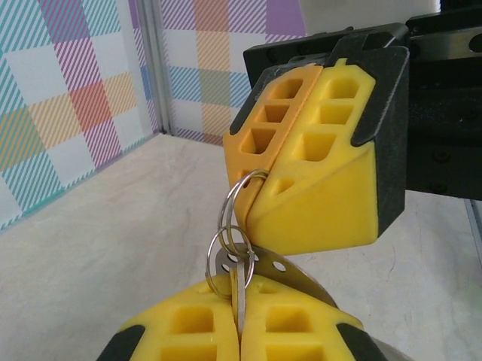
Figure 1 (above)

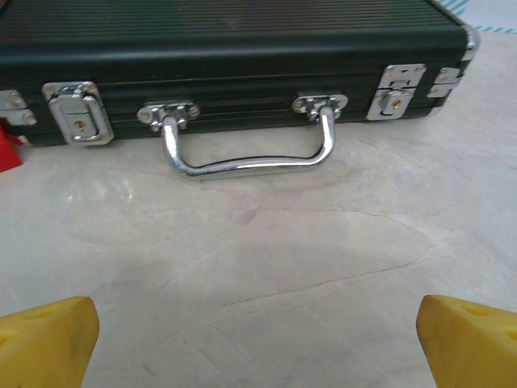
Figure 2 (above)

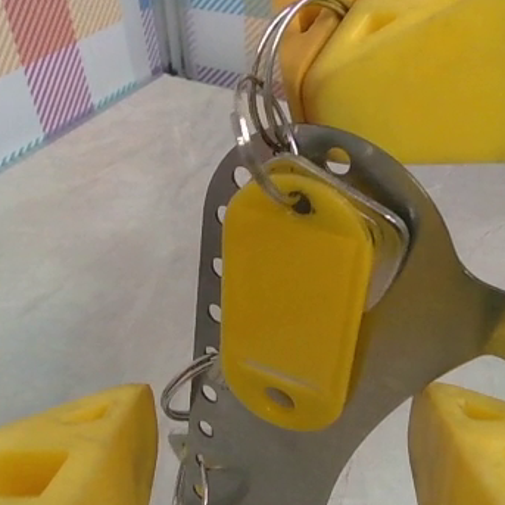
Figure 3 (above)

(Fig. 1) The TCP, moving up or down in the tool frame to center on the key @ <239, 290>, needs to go 0.016m up.
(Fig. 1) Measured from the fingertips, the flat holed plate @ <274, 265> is 0.019m away.
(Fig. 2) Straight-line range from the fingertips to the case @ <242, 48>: 0.141m.
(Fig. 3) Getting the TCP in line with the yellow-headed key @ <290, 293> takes 0.001m right and 0.021m up.
